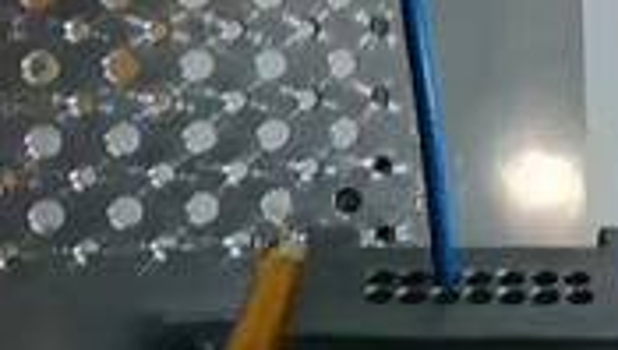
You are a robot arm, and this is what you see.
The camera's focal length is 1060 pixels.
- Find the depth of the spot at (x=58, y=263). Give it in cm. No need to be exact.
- approx. 30 cm
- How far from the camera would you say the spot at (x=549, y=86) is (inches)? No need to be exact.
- approx. 12 in
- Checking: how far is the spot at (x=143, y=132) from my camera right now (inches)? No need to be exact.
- approx. 12 in
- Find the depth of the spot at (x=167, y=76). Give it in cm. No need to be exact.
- approx. 30 cm
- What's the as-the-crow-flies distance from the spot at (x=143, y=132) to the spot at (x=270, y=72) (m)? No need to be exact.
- approx. 0.04 m
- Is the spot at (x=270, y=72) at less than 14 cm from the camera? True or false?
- false
